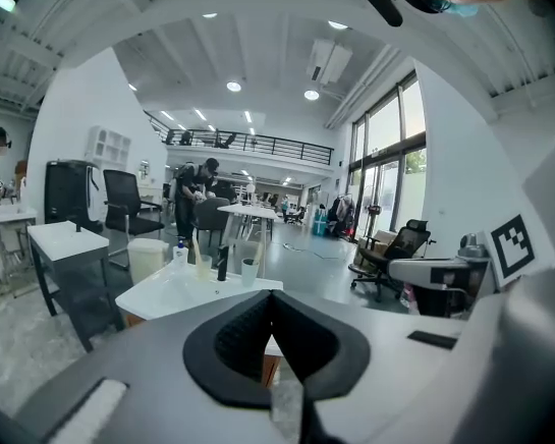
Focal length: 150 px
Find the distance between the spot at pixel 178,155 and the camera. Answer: 5477 millimeters
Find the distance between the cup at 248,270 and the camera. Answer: 675 millimeters
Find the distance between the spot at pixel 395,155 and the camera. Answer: 2932 millimeters
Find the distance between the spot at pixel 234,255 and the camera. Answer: 2205 millimeters
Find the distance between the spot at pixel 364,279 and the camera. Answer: 1752 millimeters
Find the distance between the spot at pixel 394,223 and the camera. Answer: 2918 millimeters
